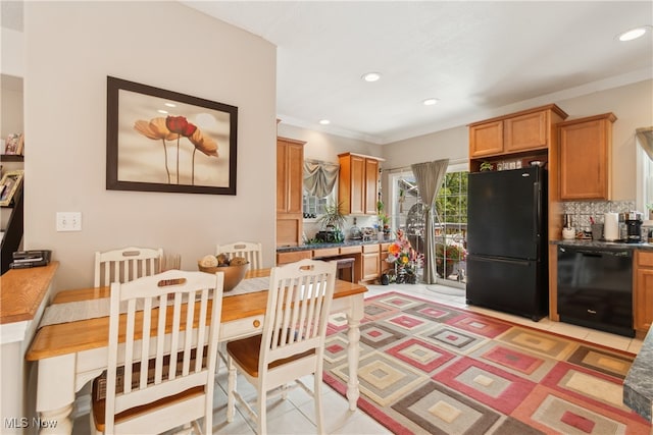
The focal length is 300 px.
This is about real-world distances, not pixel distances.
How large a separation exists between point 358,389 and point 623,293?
2996 millimetres

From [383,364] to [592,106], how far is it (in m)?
3.96

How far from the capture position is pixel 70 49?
191 centimetres

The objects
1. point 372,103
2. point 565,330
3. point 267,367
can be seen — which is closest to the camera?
point 267,367

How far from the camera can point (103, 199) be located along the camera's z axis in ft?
6.61

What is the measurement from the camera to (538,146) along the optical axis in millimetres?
3645

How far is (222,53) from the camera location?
248 centimetres

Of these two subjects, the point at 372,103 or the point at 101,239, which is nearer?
the point at 101,239

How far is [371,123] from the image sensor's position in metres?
5.34

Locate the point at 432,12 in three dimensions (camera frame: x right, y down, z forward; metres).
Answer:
(0.82, -1.60, 2.37)

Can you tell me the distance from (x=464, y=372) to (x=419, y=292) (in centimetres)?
244

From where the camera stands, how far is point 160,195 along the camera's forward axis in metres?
2.21

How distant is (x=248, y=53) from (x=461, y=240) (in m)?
4.35

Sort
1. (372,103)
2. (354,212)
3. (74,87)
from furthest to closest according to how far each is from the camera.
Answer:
(354,212) > (372,103) > (74,87)

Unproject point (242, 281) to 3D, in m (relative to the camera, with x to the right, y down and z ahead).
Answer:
(-0.57, 0.44, 2.07)

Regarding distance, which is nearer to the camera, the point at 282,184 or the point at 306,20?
the point at 306,20

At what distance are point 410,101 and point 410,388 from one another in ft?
11.8

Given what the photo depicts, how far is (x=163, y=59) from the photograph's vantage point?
7.26ft

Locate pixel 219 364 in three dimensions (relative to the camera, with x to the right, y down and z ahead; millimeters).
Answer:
(-912, 1257, 2600)

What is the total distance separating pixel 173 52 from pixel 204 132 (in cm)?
61

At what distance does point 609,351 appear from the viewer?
2771mm

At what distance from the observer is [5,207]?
2.46m

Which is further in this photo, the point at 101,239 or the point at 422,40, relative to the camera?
the point at 422,40
